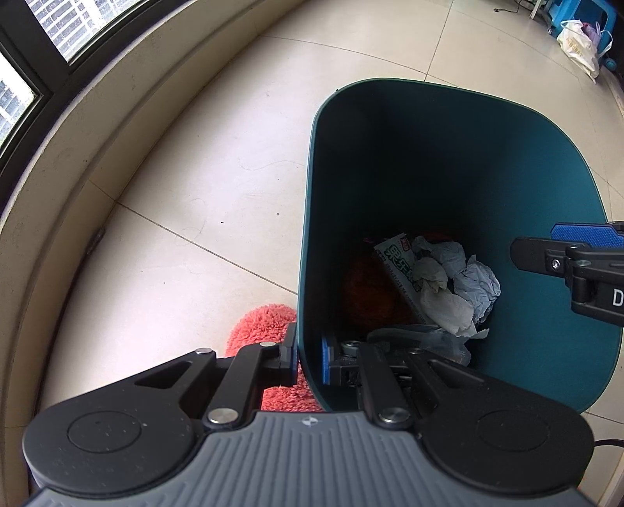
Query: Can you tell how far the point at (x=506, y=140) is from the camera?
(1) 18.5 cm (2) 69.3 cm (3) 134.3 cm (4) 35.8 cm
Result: (1)
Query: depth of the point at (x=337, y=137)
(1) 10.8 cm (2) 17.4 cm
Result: (2)
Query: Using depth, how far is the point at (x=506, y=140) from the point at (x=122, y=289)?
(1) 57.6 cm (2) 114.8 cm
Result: (1)
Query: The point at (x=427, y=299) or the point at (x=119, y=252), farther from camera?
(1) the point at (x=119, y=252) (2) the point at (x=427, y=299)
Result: (1)
